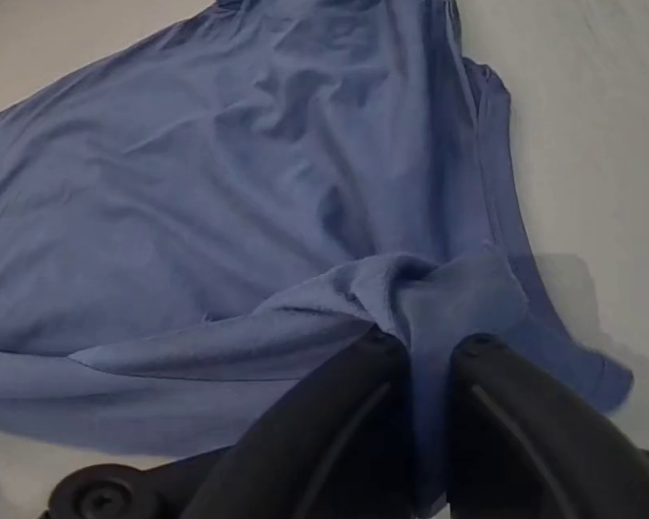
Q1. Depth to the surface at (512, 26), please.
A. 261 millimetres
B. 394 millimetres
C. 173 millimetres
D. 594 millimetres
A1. A

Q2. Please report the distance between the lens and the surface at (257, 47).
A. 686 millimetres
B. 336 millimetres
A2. B

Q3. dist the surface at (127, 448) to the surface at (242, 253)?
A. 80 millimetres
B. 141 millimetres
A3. B

